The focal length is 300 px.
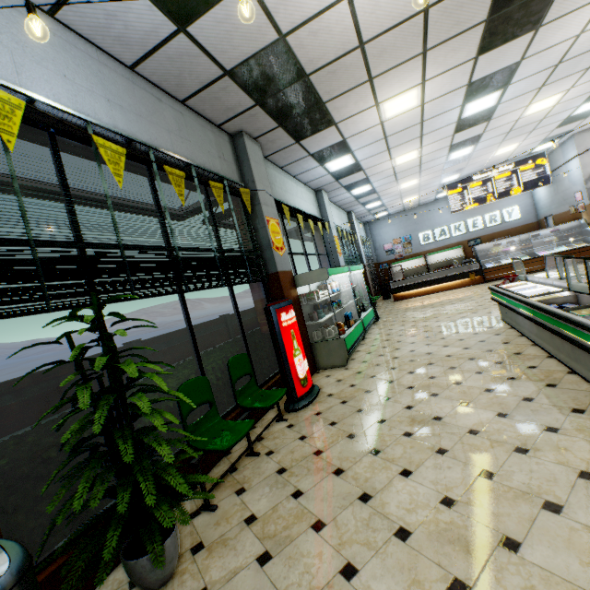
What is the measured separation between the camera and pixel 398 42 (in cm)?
442

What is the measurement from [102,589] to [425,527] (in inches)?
94.5

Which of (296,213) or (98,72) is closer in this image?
(98,72)

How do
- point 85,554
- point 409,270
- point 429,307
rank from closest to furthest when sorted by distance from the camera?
point 85,554, point 429,307, point 409,270

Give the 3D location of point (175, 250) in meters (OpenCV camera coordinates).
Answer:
(-1.45, -0.54, 3.58)

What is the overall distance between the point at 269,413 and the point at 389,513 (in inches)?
107

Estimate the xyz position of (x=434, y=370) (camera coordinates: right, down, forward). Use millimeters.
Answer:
(2245, 1208, 4742)

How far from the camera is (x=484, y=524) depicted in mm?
1943

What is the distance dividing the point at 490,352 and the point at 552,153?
13.9 m

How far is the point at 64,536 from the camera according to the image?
7.60 ft

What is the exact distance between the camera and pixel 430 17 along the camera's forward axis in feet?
13.5

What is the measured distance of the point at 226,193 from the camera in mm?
5332

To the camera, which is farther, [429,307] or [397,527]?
[429,307]

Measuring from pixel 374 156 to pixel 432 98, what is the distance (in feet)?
8.03

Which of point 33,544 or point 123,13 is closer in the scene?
point 33,544

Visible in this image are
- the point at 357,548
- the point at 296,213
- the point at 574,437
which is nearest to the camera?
the point at 357,548

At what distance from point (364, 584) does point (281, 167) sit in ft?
25.8

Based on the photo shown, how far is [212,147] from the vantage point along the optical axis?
16.6 ft

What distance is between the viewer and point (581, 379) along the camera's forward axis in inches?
133

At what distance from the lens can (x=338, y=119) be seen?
6.12 metres

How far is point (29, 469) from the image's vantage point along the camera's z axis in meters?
2.18

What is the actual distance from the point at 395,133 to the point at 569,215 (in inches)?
443

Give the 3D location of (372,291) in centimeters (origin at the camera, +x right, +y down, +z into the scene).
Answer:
(410, -17, 1551)
